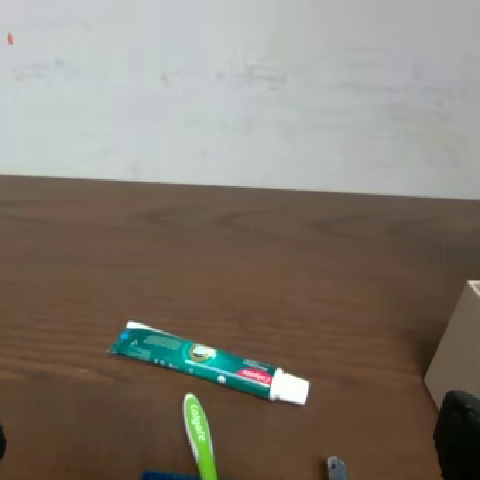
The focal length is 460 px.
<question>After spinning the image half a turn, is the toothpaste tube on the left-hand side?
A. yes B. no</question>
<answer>B. no</answer>
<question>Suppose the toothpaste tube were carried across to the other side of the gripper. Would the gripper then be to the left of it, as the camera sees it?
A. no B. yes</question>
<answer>B. yes</answer>
